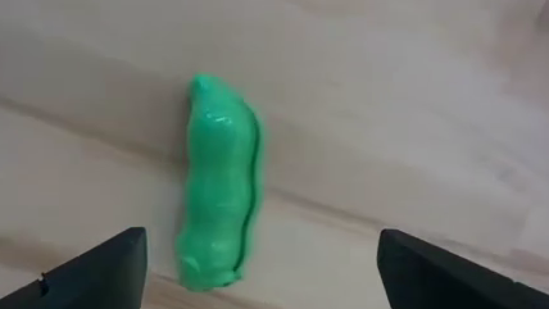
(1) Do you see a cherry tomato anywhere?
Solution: No
(2) Say whether the pod is located less than 10 centimeters from the camera that shot this.
Solution: No
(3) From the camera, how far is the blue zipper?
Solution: I can't tell, because I don't see any blue zipper.
